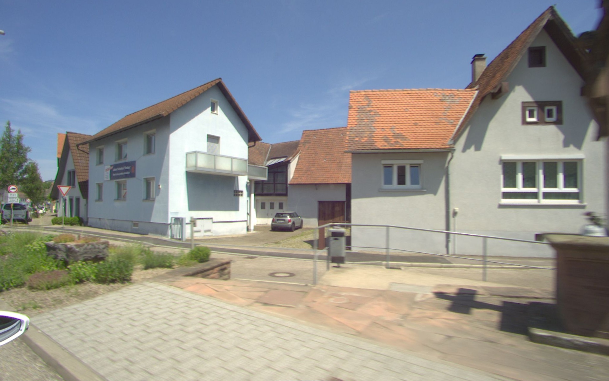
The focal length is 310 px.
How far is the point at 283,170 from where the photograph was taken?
3480 centimetres

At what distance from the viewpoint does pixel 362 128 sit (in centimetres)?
1392

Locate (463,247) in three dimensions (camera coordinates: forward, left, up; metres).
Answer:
(12.43, -6.34, -1.96)

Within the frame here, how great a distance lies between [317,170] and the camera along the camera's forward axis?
27.5 m

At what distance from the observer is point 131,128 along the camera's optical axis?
18844mm

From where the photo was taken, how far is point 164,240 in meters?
15.8

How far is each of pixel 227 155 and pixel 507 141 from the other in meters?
14.9

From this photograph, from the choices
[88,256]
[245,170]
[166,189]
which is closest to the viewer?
[88,256]

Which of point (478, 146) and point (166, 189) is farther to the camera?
point (166, 189)

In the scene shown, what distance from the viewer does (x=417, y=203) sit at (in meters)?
12.8

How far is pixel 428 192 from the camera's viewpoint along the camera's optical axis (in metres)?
12.7

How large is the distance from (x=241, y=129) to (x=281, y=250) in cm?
1046

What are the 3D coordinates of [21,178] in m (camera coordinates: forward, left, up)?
(27.22, 24.76, 1.49)

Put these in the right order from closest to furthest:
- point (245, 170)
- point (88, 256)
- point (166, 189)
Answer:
point (88, 256), point (166, 189), point (245, 170)

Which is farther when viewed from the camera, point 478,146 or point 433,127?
point 433,127

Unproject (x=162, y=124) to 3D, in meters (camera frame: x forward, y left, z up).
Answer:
(17.44, 7.98, 3.83)

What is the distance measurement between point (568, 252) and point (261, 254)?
10.6 meters

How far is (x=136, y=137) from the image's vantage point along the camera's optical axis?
1950 centimetres

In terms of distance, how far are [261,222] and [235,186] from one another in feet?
29.8

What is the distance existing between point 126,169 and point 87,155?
1032cm

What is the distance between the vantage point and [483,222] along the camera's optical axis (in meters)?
12.4

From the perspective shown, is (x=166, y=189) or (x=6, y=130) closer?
(x=166, y=189)

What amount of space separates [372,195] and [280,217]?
1118 cm
